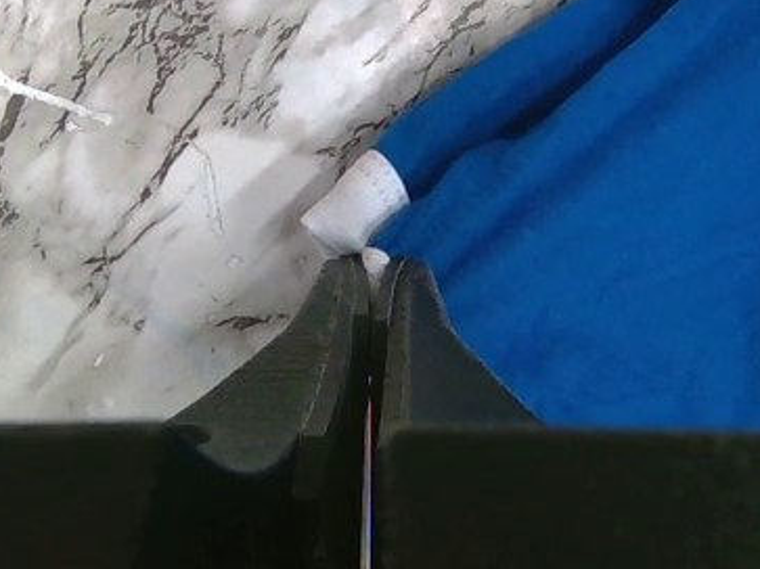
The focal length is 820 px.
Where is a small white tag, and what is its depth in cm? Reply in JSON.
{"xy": [354, 201], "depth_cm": 15.2}
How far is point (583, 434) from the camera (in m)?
0.033
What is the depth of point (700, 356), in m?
0.206
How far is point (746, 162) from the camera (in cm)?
19.9
